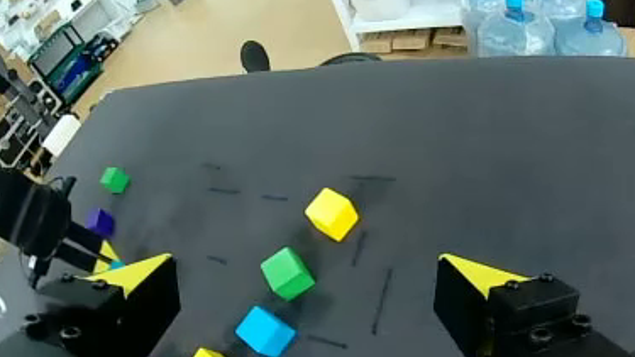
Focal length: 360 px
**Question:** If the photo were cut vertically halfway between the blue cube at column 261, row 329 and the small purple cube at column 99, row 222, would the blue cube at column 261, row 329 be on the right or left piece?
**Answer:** right

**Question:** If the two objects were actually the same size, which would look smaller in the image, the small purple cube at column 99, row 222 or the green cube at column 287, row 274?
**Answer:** the small purple cube

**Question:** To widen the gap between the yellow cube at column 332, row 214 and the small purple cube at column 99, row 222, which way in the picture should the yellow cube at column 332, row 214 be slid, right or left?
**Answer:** right

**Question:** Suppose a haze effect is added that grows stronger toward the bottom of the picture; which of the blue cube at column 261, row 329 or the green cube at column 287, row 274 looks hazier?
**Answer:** the blue cube

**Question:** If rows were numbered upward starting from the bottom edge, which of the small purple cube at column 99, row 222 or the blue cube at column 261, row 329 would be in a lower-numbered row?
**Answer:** the blue cube

